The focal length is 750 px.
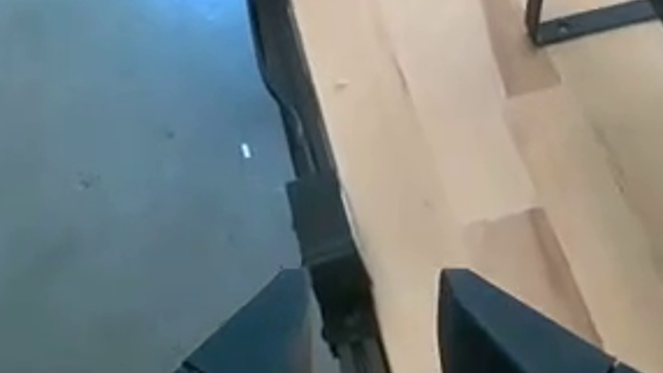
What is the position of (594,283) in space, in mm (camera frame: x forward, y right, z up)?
(353, 122, -45)

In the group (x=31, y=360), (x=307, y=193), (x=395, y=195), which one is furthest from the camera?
(x=31, y=360)

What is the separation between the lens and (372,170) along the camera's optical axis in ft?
1.314

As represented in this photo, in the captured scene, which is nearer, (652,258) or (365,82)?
(652,258)

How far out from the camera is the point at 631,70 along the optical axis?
1.353 ft

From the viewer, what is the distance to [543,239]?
1.206 feet

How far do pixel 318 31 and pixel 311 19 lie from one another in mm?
11

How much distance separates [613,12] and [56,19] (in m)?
1.524

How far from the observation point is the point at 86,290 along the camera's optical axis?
4.393 feet

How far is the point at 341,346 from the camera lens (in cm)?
35.0

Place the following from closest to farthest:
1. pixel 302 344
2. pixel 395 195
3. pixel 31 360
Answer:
pixel 302 344, pixel 395 195, pixel 31 360

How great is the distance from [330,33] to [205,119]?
3.542 feet

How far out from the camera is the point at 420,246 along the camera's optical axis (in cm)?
37.4

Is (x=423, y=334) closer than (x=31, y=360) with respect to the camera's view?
Yes

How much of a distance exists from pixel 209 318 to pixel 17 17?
3.027 feet

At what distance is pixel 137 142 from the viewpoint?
1.493 m

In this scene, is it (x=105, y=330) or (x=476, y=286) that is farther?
(x=105, y=330)

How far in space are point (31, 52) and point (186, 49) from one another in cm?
36.5

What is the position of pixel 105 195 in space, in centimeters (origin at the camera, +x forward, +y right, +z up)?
(144.0, -43.5, -1.7)

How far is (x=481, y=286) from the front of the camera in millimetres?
100

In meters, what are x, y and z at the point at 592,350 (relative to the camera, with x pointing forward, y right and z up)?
(0.079, 0.027, -0.017)

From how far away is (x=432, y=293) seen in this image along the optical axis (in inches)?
14.19

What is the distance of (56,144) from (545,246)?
1335mm
